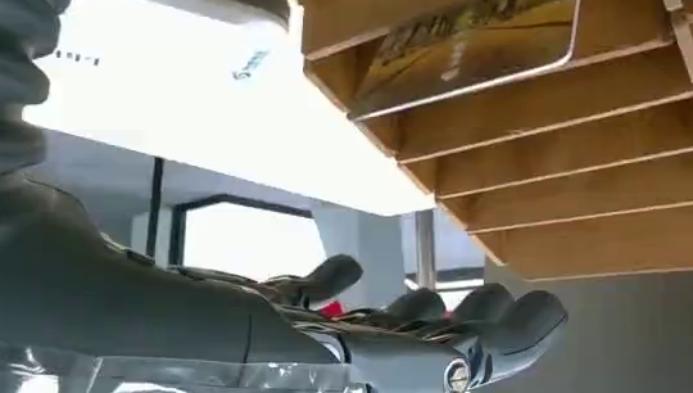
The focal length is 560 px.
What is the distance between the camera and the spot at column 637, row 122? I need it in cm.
Around 17 centimeters
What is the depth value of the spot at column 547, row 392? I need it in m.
Around 0.30 meters
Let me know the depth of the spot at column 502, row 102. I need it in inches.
Around 7 inches
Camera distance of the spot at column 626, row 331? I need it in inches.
Around 12 inches
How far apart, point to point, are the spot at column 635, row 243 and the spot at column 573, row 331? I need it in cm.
Around 12 centimeters
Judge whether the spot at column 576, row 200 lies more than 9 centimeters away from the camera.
Yes
